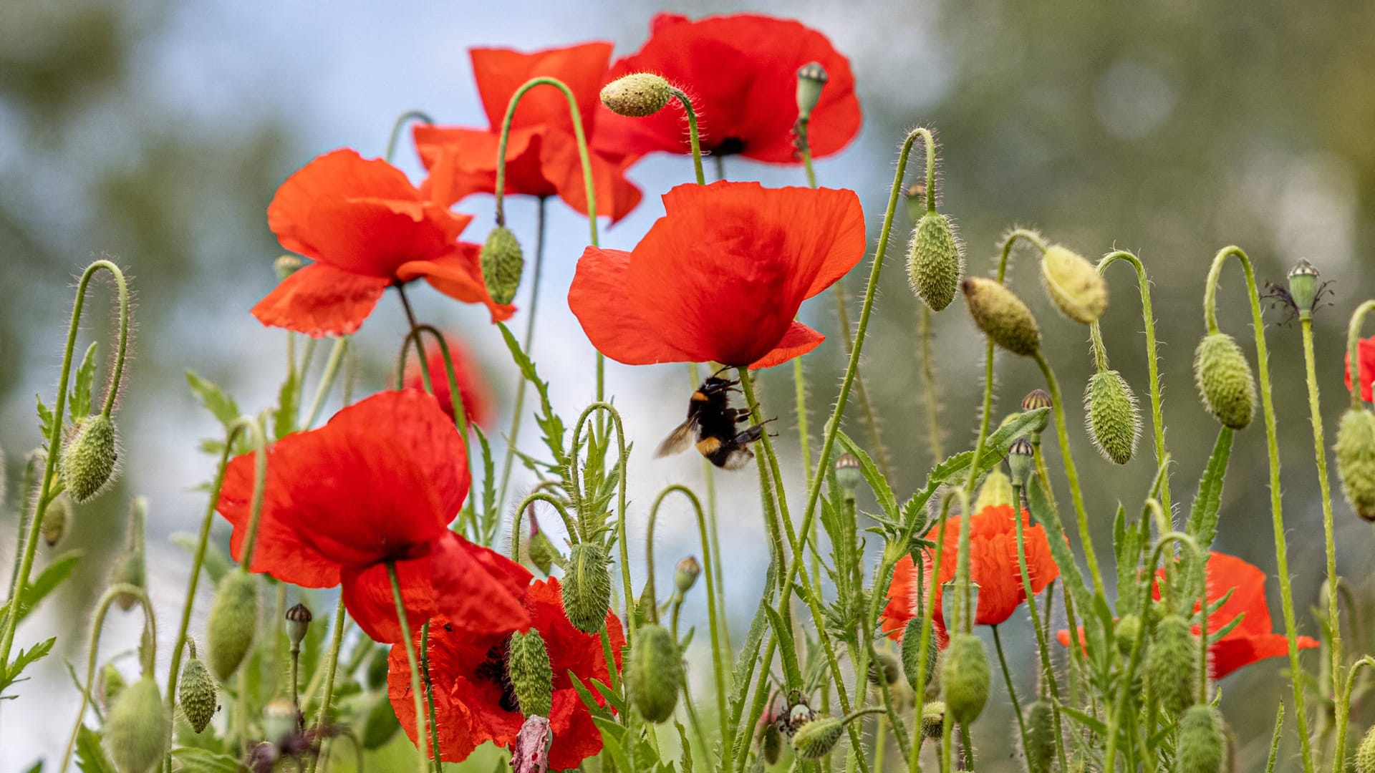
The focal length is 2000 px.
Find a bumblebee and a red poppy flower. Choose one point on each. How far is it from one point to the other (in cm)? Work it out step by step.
Bumblebee: pixel (714, 426), depth ≈ 49.3 cm
Red poppy flower: pixel (376, 519), depth ≈ 38.7 cm
Difference across the image ≈ 6.9 cm
Depth difference = 49.3 - 38.7 = 10.6 cm
Distance = √(difference across the image² + depth difference²) = √(6.9² + 10.6²) = 12.6 cm
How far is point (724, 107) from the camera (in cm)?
56.4
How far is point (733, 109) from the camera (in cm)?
56.6
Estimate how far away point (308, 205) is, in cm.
52.4
